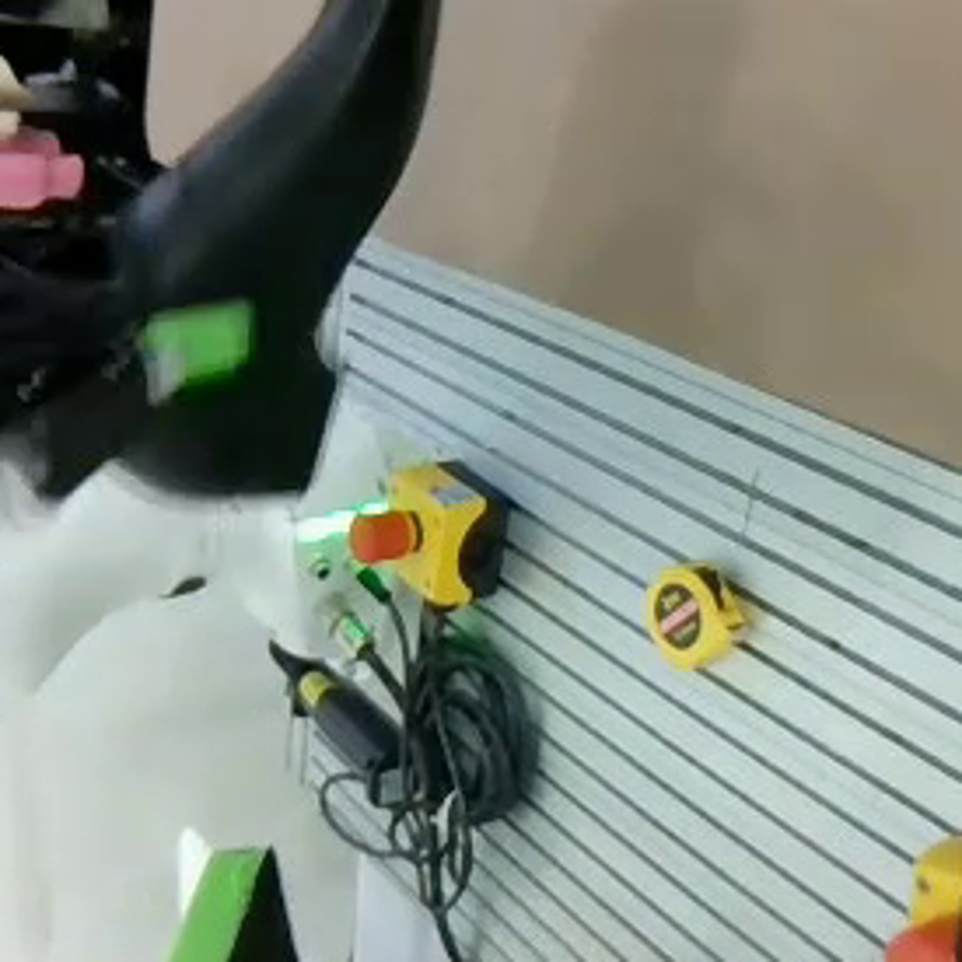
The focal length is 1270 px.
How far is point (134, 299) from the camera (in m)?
0.45
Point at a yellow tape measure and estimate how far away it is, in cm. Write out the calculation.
Location: (694, 617)
Edges: (672, 567), (712, 660)
Size in the image = √((712 - 672)² + (660 - 567)²) = 101 px
True size ≈ 5.9 cm
Distance from the camera = focal length · true size / size in the image = 1270 · 5.9 / 101 = 74.2 cm
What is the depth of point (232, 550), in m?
0.92
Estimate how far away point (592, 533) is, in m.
0.83
